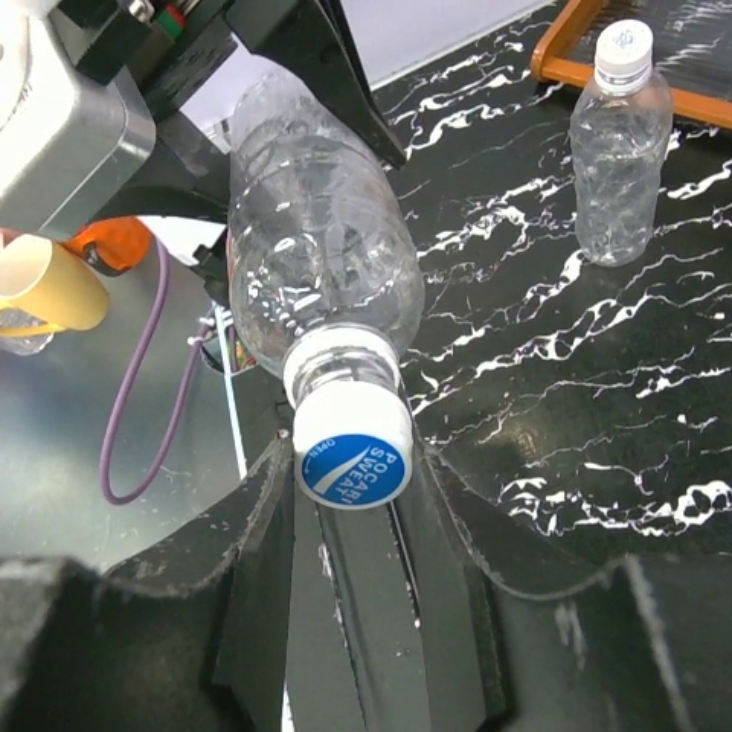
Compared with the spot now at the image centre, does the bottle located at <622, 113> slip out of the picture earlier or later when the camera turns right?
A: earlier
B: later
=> B: later
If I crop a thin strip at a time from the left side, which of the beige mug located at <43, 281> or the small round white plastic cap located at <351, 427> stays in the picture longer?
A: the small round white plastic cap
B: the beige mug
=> A: the small round white plastic cap
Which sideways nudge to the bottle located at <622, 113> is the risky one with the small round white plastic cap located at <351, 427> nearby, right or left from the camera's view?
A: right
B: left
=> B: left
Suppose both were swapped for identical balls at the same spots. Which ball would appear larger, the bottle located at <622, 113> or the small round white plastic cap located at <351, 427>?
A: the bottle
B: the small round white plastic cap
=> B: the small round white plastic cap
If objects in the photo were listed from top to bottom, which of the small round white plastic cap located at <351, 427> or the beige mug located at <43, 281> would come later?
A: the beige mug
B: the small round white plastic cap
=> B: the small round white plastic cap
